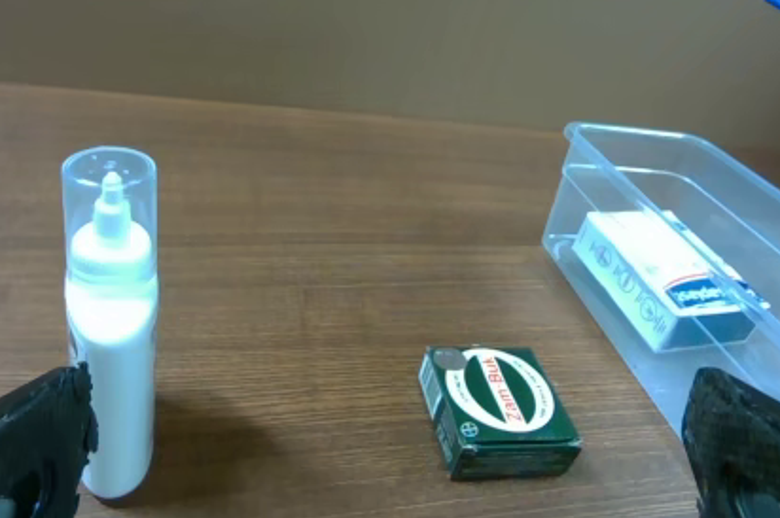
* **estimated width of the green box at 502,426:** 65 mm.
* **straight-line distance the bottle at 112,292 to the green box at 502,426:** 184 mm.
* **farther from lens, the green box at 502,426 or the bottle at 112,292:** The green box.
